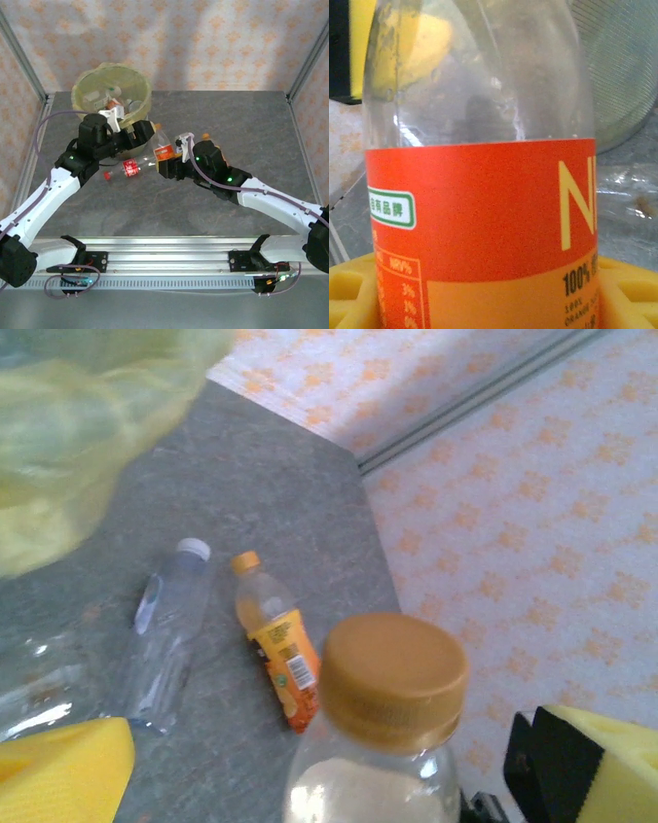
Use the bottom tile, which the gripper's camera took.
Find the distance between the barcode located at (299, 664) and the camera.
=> 16.7in
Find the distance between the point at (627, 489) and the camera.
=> 24.2in
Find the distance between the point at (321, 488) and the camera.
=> 27.6in
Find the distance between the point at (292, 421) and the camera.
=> 27.7in
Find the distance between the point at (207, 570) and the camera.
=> 17.6in
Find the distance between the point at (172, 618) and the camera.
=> 14.0in
